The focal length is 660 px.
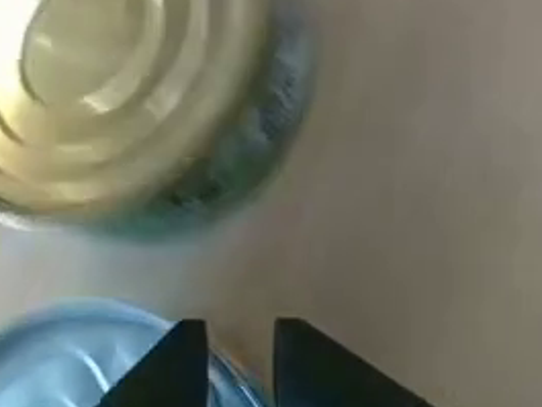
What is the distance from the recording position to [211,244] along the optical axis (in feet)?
0.48

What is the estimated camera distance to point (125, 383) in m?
0.08

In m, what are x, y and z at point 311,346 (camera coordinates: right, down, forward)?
(0.005, 0.020, 0.094)

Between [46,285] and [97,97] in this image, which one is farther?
[46,285]

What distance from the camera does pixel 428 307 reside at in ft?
0.42

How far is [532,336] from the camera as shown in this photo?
123 mm

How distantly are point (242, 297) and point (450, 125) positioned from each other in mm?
54

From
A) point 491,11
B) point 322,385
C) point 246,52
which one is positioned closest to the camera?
point 322,385

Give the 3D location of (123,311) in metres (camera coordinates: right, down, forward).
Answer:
(-0.034, 0.025, 0.147)

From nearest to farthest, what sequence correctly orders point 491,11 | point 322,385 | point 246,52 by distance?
point 322,385 → point 246,52 → point 491,11

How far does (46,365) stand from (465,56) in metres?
0.11

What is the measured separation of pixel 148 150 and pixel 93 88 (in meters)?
0.02

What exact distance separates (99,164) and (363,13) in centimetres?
6.6

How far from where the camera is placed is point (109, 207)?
0.12 meters

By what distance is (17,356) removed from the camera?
0.15 m

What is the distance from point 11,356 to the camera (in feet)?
0.50

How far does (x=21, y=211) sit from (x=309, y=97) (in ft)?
0.22

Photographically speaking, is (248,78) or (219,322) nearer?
(248,78)

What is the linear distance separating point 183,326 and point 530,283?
6.5 centimetres

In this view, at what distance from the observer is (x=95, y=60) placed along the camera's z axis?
130 millimetres

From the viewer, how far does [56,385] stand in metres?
0.15

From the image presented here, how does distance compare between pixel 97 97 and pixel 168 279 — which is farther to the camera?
pixel 168 279

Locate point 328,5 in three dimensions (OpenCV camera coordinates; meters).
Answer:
(0.012, -0.043, 0.151)
